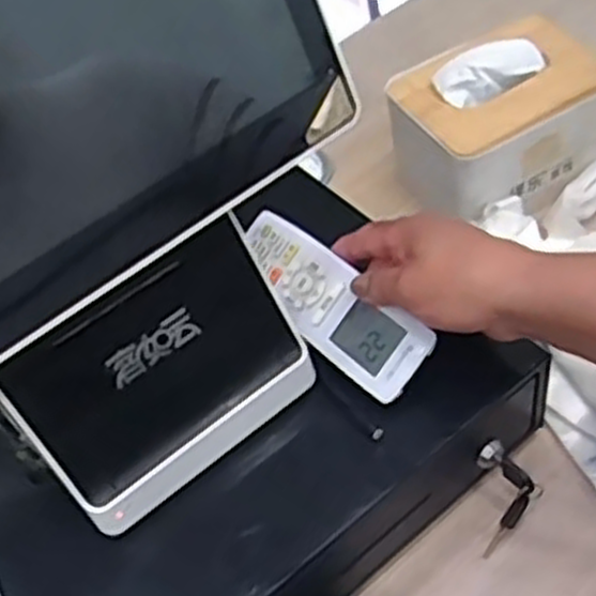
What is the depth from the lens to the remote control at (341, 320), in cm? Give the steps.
Edge pixels: (246, 230), (418, 370)
Physical size parallel to the image plane ≈ 13.9 cm
Apparent size = √((418 - 246)² + (370 - 230)²) = 222 px
Focal length ≈ 860 px
Depth = focal length × physical size / apparent size = 860 × 13.9 / 222 = 53.8 cm
